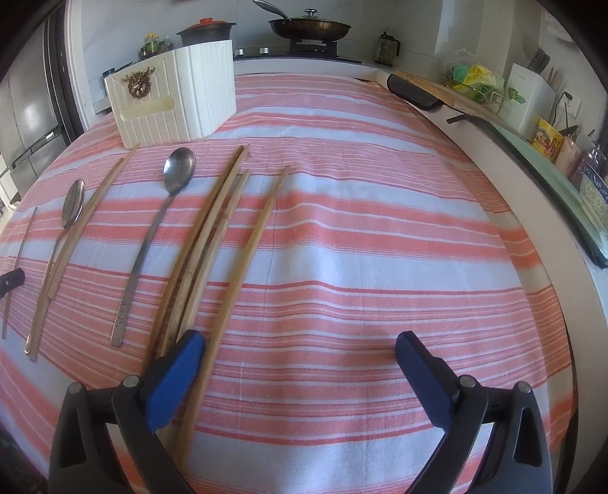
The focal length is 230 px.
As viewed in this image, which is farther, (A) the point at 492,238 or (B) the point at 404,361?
(A) the point at 492,238

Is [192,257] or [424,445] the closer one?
[424,445]

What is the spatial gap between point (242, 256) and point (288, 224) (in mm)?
40

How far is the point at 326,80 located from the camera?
0.47 metres

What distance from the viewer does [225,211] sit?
0.16m

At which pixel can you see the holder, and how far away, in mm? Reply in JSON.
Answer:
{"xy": [171, 102], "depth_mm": 191}

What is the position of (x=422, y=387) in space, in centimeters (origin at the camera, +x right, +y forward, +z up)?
(5.0, 7.6, -5.1)

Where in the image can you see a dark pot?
[207, 32]

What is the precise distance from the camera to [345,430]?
0.09 meters

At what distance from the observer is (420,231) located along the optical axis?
0.16 m

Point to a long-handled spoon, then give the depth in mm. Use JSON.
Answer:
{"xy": [179, 168], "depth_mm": 177}

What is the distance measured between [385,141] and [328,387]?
277 mm

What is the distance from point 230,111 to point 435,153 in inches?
11.57

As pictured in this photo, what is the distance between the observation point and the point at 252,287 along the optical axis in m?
0.13

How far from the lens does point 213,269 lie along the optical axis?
136mm

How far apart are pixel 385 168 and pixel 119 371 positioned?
271 mm

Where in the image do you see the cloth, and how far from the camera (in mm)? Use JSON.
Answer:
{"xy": [380, 228], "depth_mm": 162}

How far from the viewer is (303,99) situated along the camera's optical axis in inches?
13.03

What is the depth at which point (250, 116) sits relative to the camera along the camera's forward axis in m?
0.28

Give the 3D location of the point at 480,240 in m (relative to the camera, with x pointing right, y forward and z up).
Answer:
(0.161, 0.162, 0.020)

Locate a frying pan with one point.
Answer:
(309, 27)

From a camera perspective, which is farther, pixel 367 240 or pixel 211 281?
pixel 367 240
